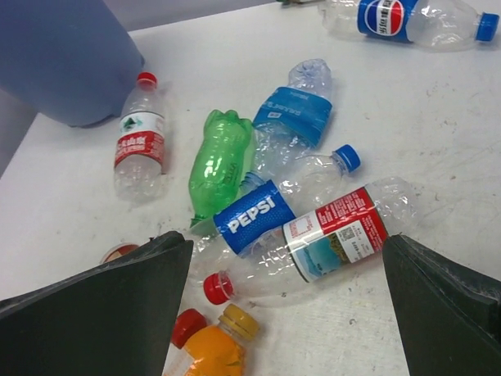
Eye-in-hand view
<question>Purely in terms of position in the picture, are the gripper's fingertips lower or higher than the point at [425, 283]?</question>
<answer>The gripper's fingertips are higher in the picture.</answer>
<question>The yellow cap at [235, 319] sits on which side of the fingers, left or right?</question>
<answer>Left.</answer>
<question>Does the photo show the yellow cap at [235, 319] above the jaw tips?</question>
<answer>No.</answer>
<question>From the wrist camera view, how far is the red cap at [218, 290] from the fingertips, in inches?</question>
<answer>My estimate: 9.5 inches.</answer>
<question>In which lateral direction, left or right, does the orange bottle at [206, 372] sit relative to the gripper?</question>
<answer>Should be left.</answer>
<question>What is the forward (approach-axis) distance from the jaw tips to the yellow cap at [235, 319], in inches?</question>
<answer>1.9 inches ahead.</answer>
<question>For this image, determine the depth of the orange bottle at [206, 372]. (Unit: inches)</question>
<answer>Looks like 12.3 inches.</answer>
